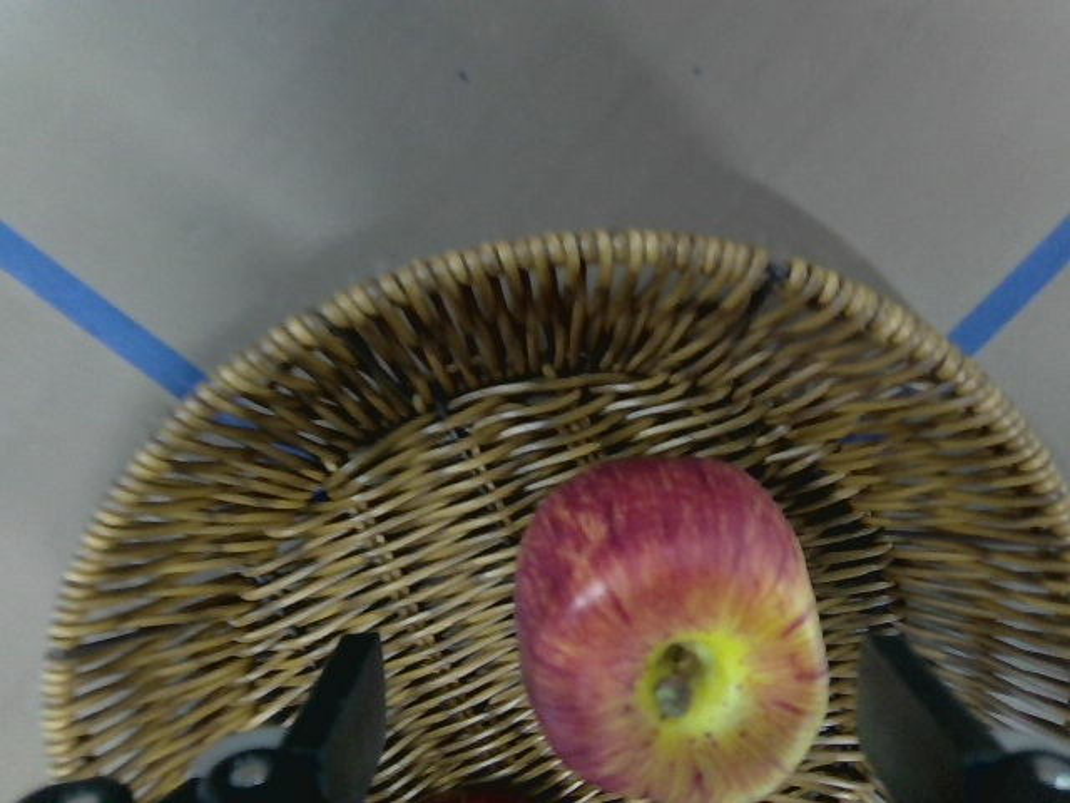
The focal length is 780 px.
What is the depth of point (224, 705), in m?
0.22
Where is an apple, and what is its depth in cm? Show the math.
Location: (674, 668)
Endpoints: (517, 630), (820, 630)
Size in the image = 820 - 517 = 303 px
Actual size ~ 6.9 cm
Depth = focal length * actual size / size in the image = 780 * 6.9 / 303 = 17.8 cm
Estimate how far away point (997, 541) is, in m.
0.21
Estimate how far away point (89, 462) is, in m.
0.21
